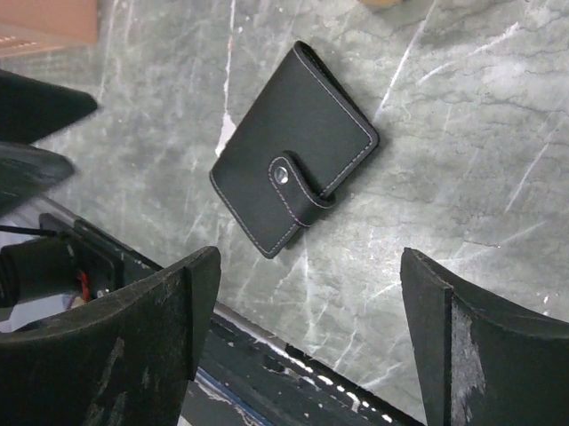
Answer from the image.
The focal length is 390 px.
<question>Report the point-to-point distance between the surface at (156, 92) and the surface at (305, 225). Tell me briefly.</question>
<answer>About 193 mm apart.</answer>
<question>How far is the surface at (396, 264) from me, looking through this camera? Tell me briefly.</question>
<answer>The surface at (396, 264) sits about 194 mm away.</answer>
<question>Please tell me the depth of the surface at (370, 155) as seen from the camera. Tell me briefly.</question>
<answer>Estimated at 197 mm.</answer>
